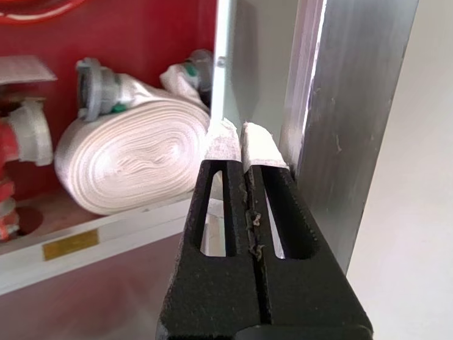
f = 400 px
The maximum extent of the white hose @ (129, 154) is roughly twenty-nine centimetres.
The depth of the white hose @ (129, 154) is seventy-two centimetres.
